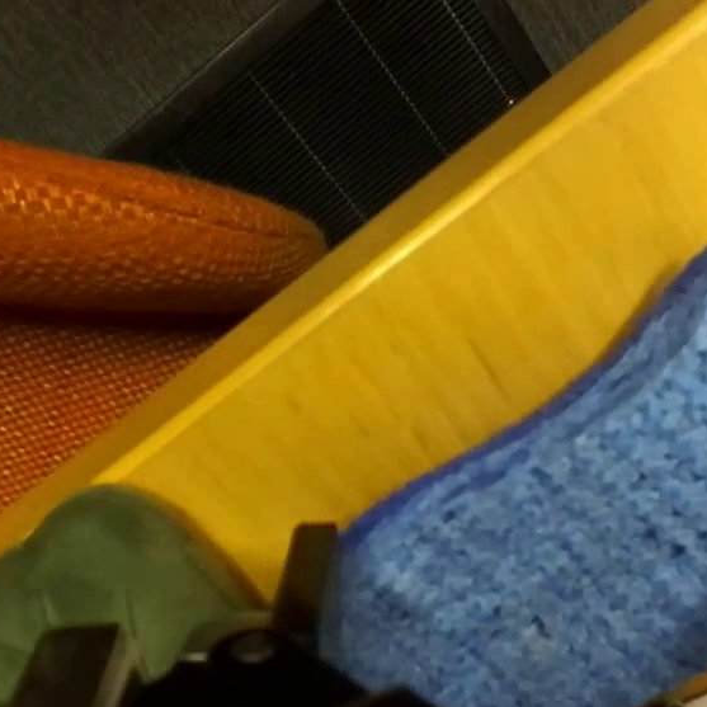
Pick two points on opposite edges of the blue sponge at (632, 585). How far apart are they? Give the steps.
Physical span ≈ 5.7 cm
Edge pixels: (512, 428), (699, 671)
Span in the image = √((699 - 512)² + (671 - 428)²) = 307 px
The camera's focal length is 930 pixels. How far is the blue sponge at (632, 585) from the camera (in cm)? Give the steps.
Distance from the camera = focal length · physical span / span in the image = 930 · 5.7 / 307 = 17.3 cm
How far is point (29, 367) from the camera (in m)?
0.46
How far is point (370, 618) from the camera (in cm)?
16.2
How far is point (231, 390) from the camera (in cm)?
16.6
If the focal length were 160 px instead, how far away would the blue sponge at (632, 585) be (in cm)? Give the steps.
Distance from the camera = focal length · physical span / span in the image = 160 · 5.7 / 307 = 3.0 cm
